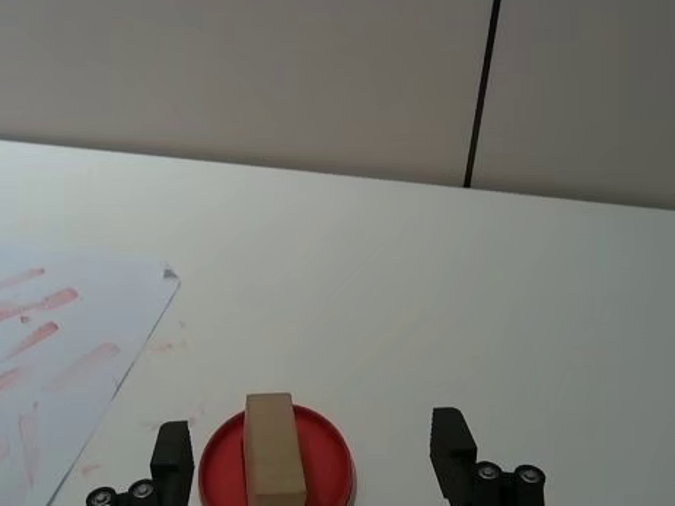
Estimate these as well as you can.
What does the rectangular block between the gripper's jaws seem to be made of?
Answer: Probably wood
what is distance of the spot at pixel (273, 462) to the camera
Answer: 209 mm
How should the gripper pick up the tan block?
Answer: Gently, by its two long sides
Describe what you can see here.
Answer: A tan rectangular block rests on a round red object on a white surface, with a black gripper jaw on either side. To the left is a sheet of white paper with reddish smears on it. Behind the surface is a plain greyish wall or panel with a dark vertical line.
